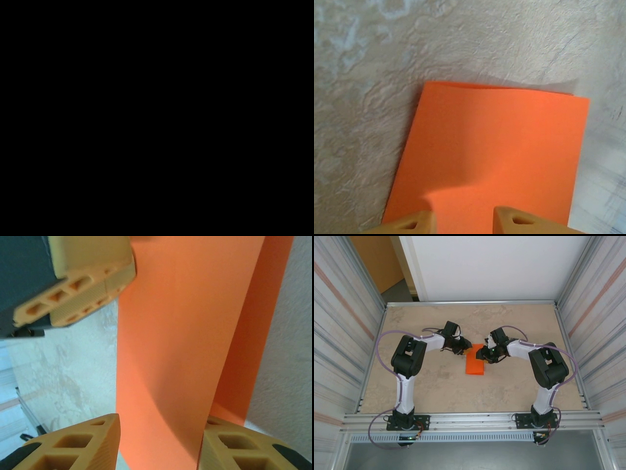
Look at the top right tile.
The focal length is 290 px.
Prompt: left or right of the gripper, the sheet located at (x=499, y=138)?
Response: Right.

Prompt: by how far is the sheet located at (x=499, y=138) above or below the gripper axis in the wrist cam image
Answer in mm.
Response: Up: 19 millimetres.

Prompt: tcp to the sheet located at (x=499, y=138) along the approach axis, how far
Answer in mm.
Response: 20 millimetres.

